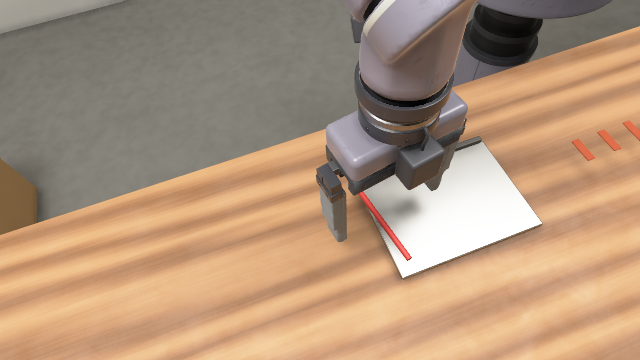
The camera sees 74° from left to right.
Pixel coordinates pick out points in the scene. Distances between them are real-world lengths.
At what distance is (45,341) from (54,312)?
31mm

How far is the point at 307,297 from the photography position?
0.466 meters

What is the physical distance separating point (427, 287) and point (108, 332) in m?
0.351

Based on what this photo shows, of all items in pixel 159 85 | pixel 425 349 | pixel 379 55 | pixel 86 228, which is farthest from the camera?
pixel 159 85

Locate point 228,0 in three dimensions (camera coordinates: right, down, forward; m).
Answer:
(-0.421, -0.827, 1.944)

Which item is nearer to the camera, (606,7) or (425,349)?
(425,349)

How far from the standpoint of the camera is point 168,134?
154.9 centimetres

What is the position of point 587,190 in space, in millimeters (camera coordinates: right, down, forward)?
(328, 13, 517)

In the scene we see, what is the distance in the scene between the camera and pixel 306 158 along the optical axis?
1.848ft

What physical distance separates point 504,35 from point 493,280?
2.033ft

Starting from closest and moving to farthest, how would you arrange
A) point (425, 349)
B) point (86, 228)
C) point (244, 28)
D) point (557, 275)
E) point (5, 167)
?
point (425, 349)
point (557, 275)
point (86, 228)
point (5, 167)
point (244, 28)

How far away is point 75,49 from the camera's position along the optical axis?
5.978ft

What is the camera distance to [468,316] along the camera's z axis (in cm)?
44.7

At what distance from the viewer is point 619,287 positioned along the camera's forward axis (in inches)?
17.88

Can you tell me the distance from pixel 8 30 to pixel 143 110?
88.3cm

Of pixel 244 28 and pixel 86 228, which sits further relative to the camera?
pixel 244 28

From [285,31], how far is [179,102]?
1.806 ft

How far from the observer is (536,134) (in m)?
0.564

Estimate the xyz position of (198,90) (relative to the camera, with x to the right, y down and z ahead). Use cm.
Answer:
(-47.7, -35.1, 165.7)

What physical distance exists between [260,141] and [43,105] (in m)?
0.900

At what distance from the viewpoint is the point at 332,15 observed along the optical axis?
185.0cm

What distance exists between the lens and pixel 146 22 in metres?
1.892

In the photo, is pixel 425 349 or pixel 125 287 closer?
pixel 425 349
